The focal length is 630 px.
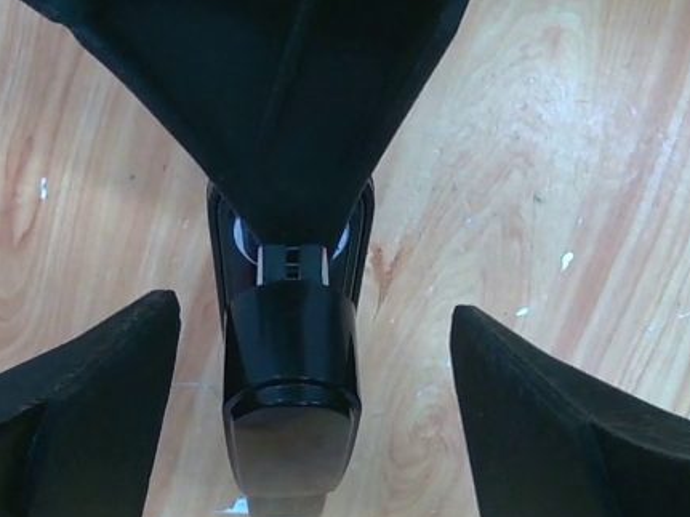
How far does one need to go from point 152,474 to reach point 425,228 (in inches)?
6.10

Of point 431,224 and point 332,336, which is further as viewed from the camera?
point 431,224

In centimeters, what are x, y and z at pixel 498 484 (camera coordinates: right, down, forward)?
(2.6, 3.9, 11.0)

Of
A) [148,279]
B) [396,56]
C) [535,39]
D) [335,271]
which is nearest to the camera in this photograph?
[396,56]

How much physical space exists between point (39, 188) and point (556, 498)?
0.811 ft

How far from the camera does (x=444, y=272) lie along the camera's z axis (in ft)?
0.819

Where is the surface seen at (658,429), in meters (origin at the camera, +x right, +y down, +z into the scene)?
(0.038, 0.021, 0.078)

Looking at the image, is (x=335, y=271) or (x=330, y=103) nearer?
(x=330, y=103)

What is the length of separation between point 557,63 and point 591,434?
197mm

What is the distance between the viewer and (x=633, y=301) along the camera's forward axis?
0.244 m

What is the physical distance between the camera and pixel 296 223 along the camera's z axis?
0.138 meters

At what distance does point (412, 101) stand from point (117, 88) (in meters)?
0.182

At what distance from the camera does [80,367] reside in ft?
0.315

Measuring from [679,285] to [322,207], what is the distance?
171mm

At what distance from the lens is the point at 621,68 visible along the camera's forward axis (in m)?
0.238

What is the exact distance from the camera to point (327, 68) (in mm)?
111

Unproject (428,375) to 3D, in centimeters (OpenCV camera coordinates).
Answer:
(3.3, 4.6, 25.3)

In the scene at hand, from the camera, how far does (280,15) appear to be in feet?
0.341

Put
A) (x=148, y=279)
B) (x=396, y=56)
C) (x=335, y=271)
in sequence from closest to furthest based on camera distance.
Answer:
(x=396, y=56)
(x=335, y=271)
(x=148, y=279)

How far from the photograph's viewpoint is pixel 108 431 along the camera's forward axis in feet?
0.336

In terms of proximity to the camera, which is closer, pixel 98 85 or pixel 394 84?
pixel 394 84

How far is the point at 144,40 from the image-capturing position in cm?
10.5

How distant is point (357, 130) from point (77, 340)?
6.5 cm
